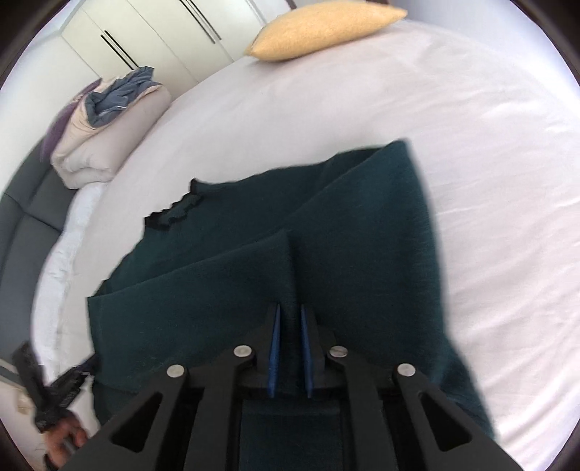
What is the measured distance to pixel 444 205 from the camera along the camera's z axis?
0.415ft

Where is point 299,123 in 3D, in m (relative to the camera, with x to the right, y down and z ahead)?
(0.008, -0.157, 0.246)

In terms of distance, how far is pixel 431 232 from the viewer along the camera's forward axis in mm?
107

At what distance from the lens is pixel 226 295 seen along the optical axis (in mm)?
150

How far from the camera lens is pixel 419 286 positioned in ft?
0.33

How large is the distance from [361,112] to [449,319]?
0.22 m

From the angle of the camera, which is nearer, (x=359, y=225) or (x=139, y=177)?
(x=359, y=225)

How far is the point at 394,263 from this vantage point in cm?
11.1

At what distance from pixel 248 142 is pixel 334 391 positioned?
0.966ft

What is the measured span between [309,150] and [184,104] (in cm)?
90.9

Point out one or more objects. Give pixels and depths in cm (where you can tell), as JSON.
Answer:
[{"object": "white bed sheet", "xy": [489, 180]}, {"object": "grey padded headboard", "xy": [21, 217]}, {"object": "yellow pillow", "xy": [322, 28]}, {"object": "folded beige duvet", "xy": [105, 144]}, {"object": "dark green knitted garment", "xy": [362, 236], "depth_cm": 12.6}]

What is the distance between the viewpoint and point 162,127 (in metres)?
0.69

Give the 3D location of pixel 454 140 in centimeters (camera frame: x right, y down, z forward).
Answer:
(14.4, -9.8, 14.2)

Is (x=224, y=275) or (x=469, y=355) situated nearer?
(x=469, y=355)

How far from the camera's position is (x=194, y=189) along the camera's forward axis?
23.9 cm

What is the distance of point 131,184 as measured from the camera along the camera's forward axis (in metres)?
0.48

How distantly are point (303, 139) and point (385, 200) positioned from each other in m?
0.14

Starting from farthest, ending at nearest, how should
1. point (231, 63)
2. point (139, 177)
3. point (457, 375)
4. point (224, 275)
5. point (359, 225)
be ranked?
point (231, 63), point (139, 177), point (224, 275), point (359, 225), point (457, 375)
